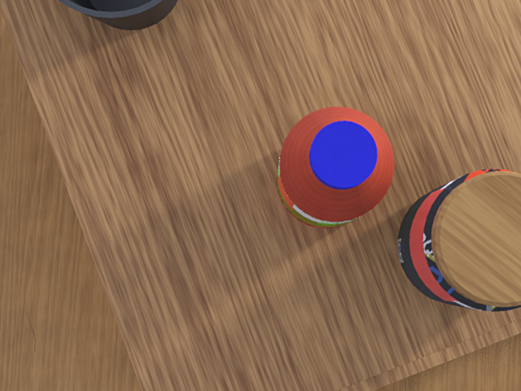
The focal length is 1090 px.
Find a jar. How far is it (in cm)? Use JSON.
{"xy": [466, 242], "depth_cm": 49.9}
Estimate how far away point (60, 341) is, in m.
0.913
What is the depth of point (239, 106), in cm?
62.7
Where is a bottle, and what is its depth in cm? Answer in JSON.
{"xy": [334, 167], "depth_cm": 48.6}
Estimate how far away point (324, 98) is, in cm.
62.7
